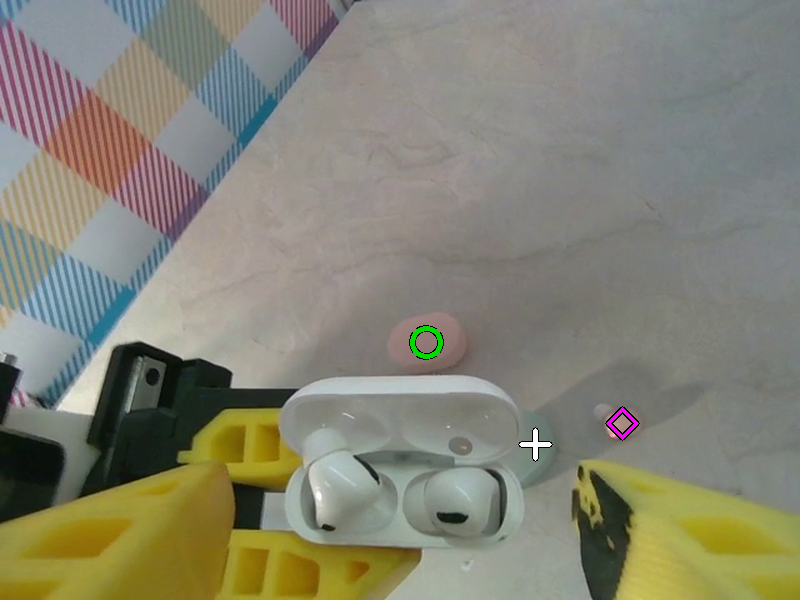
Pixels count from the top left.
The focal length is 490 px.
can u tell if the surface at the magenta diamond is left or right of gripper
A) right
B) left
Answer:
A)
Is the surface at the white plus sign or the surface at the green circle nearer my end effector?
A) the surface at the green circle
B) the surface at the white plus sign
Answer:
B)
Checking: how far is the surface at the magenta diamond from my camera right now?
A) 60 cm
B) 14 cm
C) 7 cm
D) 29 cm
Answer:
D)
